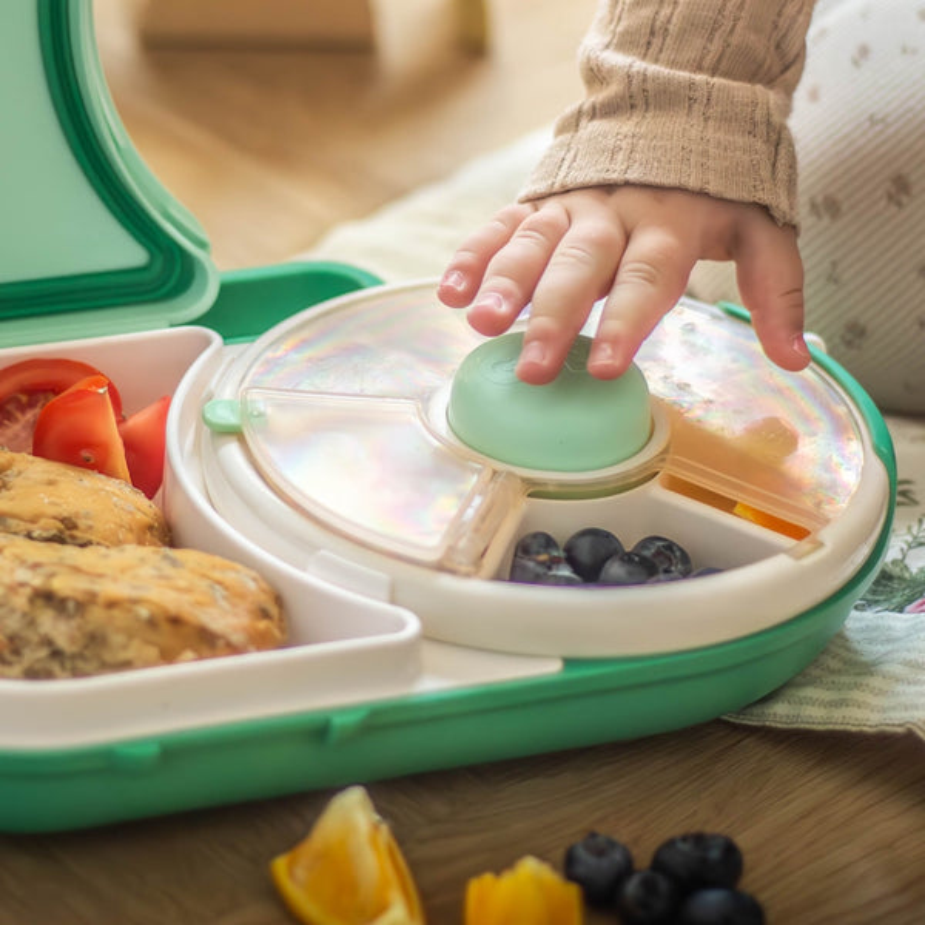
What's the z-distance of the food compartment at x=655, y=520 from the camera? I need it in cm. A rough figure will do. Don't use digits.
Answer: Forty-three centimetres.
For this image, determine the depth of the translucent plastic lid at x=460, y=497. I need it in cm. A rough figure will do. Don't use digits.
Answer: Forty-two centimetres.
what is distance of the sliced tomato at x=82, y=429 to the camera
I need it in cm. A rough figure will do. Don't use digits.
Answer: Forty-four centimetres.
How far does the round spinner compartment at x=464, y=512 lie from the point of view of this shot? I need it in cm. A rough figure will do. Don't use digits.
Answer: Forty-two centimetres.
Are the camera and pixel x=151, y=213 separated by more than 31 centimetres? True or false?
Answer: True.
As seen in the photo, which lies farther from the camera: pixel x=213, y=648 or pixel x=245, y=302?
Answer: Pixel x=245, y=302.
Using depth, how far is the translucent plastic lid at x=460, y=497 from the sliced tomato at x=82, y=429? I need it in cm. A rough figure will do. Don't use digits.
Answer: Nine centimetres.
